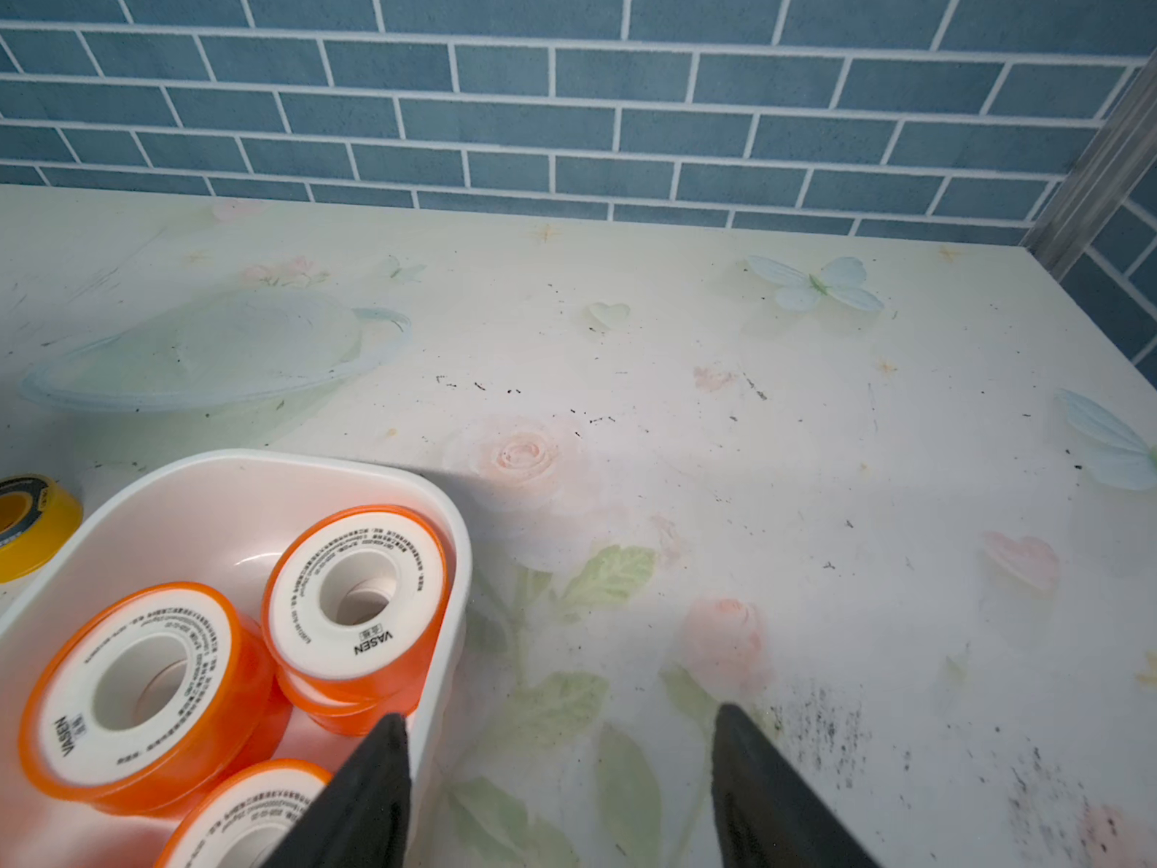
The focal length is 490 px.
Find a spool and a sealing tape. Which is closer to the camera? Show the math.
Spool: at (120, 738), depth: about 16.7 cm
Sealing tape: at (359, 583), depth: about 21.8 cm
Comparison: 16.7 < 21.8
Closer: spool
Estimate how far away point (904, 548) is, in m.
0.28
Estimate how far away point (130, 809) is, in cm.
16.6
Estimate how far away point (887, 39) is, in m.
0.41
